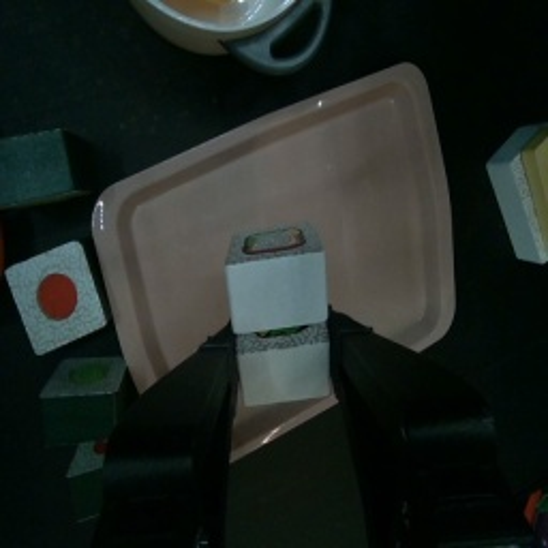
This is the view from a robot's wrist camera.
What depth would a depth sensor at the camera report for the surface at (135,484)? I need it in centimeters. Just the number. 6.9
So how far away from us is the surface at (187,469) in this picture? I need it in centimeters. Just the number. 6.9
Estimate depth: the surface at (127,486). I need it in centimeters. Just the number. 6.9
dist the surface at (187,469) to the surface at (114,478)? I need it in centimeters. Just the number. 1.5
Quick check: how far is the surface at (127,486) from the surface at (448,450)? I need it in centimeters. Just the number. 6.8
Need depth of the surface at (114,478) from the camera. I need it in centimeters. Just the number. 6.9
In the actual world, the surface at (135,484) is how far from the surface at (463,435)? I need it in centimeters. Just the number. 7.0
